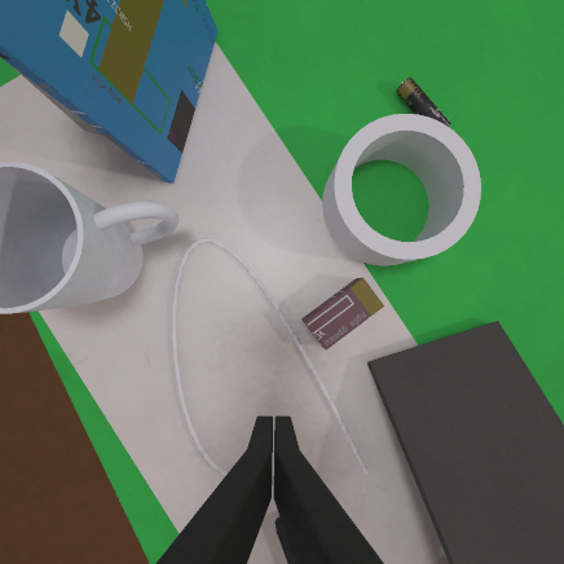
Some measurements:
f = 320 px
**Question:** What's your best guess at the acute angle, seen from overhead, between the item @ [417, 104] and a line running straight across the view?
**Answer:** 50 deg

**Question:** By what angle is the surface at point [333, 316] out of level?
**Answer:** 0 deg

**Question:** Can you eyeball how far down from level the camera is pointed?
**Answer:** 87 deg

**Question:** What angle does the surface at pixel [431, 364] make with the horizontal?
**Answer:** 24 deg

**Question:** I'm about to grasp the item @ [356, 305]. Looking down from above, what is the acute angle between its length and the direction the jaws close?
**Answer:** 37 deg

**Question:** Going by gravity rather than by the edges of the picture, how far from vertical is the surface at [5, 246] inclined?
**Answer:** 4 deg

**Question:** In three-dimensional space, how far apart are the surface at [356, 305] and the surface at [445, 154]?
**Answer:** 5 in

